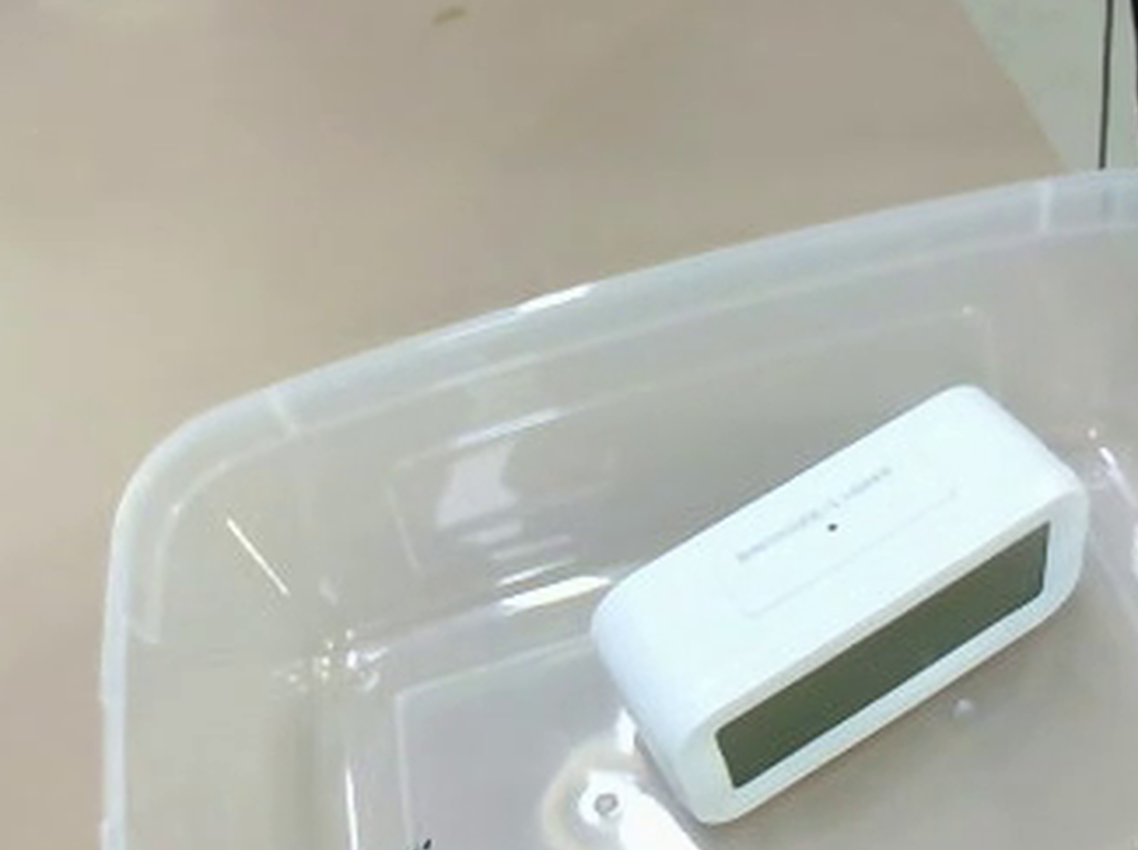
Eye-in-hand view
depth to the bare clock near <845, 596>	319 millimetres
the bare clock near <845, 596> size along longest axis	133 millimetres
